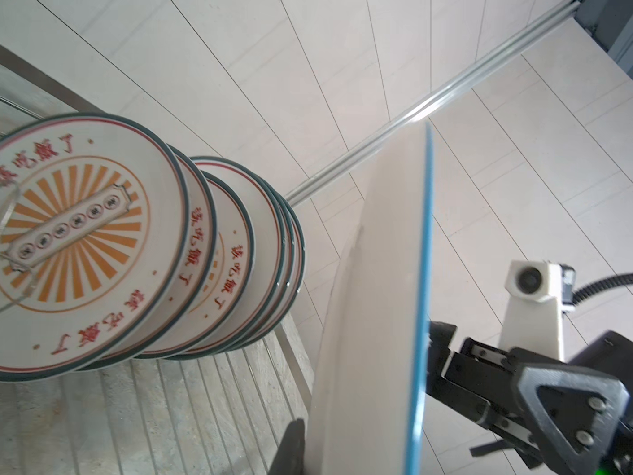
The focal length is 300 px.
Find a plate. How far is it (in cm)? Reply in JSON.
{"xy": [86, 170], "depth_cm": 22.8}
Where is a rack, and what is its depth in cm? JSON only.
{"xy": [142, 435], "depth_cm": 29.0}
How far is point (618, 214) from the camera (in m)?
0.647
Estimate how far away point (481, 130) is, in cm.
77.3
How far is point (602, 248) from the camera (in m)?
0.647
